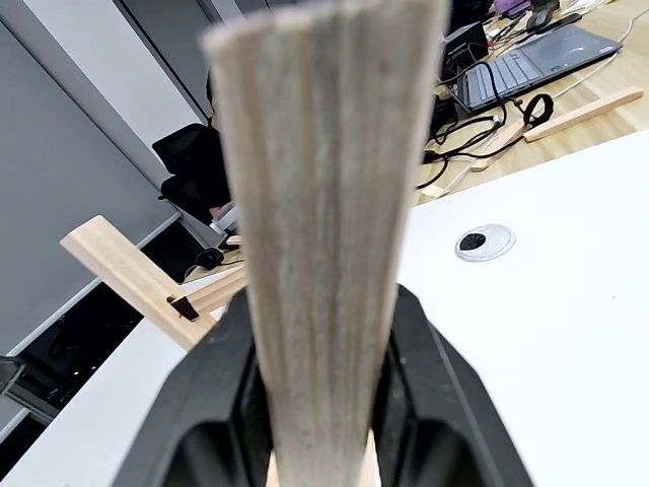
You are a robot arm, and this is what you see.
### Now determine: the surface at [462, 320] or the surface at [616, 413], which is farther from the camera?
The surface at [462, 320], it's more distant.

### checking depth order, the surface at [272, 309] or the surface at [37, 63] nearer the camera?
The surface at [272, 309].

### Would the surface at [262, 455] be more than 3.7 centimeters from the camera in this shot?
yes

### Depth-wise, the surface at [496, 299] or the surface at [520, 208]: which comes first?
The surface at [496, 299] is closer.

